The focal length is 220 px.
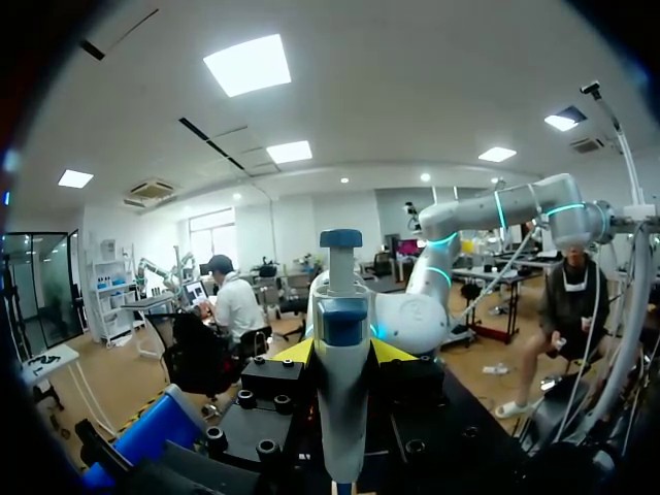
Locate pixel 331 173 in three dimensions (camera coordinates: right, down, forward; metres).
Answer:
(-0.164, -1.565, 3.857)

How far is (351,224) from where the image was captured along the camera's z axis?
509.4 centimetres

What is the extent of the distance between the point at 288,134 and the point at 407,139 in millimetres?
1718

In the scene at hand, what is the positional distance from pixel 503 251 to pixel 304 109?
184.91 inches

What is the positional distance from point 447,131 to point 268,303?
12.875 feet

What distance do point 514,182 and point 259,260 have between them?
669.5cm

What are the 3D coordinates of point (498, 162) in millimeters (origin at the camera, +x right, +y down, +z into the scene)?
(3476, -2106, 3548)

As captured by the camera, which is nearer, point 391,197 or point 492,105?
point 492,105

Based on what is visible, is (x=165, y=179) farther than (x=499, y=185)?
No

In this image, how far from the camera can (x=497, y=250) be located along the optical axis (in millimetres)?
4063

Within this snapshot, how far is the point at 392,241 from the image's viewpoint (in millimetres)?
5177

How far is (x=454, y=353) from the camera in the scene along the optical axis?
72.78 inches

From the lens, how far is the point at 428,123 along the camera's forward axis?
7.447 ft

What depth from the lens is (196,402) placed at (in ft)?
4.17

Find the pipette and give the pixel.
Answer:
[342, 414]

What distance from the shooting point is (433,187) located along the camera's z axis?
534.3 cm

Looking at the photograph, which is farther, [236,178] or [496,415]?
[236,178]

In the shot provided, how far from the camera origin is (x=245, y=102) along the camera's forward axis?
155.3 centimetres
